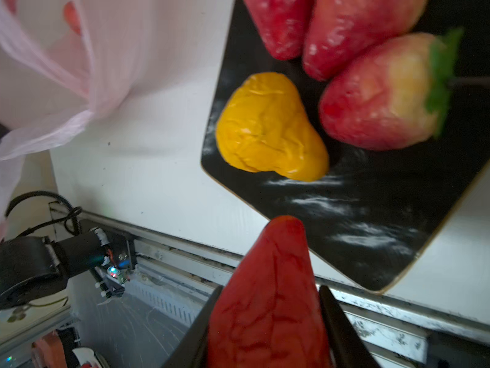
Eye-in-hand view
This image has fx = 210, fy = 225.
**Question:** If y counts upward from the bottom of the image, does min(y of the red fruit at pixel (266, 327), y of the yellow fake fruit at pixel (269, 138)) equal the y of the red fruit at pixel (266, 327)?
**Answer:** Yes.

**Question:** First claim: the red fruit at pixel (266, 327) is not nearer the camera than the yellow fake fruit at pixel (269, 138). Second claim: the yellow fake fruit at pixel (269, 138) is not nearer the camera than the red fruit at pixel (266, 327). Which is mistaken, the second claim or the first claim?
**Answer:** The first claim.

**Question:** Were both items moved onto the same ray from the camera without changing their distances, which would be the occluder, the yellow fake fruit at pixel (269, 138) or the red fruit at pixel (266, 327)?
**Answer:** The red fruit.

